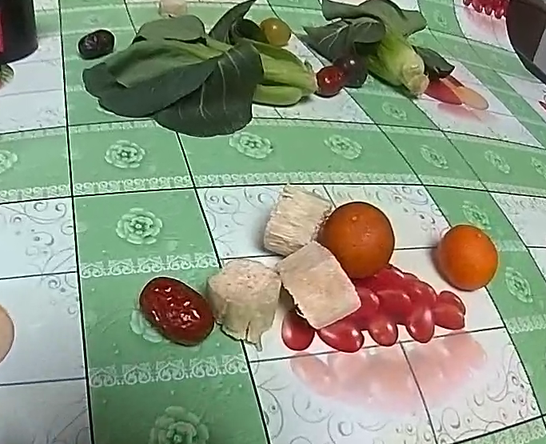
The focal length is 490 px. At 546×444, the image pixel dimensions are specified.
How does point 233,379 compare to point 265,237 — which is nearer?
point 233,379

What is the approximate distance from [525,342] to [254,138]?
7.05 inches

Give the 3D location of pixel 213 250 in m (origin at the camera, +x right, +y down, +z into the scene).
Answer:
(-0.026, 0.012, 0.210)

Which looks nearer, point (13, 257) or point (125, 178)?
point (13, 257)

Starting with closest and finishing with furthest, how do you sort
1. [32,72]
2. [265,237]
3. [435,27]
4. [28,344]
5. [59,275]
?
1. [28,344]
2. [59,275]
3. [265,237]
4. [32,72]
5. [435,27]

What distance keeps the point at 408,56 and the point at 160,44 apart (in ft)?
0.626

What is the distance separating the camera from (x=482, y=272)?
0.220 metres

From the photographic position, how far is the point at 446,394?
187 mm

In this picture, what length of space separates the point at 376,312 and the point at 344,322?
1.8 centimetres

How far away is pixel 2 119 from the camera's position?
0.253 meters

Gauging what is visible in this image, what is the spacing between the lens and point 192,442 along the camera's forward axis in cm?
14.7

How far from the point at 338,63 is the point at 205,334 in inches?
9.84

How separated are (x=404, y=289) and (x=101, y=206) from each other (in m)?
0.143

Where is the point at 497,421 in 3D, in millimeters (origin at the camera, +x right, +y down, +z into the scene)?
(102, 75, 185)

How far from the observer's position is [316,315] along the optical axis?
17.7 centimetres

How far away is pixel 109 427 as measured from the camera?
0.470ft

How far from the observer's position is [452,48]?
0.513m

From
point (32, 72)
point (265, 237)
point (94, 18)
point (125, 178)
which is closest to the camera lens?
point (265, 237)

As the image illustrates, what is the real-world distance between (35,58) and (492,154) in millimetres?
338

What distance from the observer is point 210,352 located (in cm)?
17.4

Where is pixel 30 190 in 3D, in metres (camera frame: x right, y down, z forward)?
(-0.112, -0.018, 0.213)

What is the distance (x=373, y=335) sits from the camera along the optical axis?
0.198m

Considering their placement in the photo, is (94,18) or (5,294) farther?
(94,18)
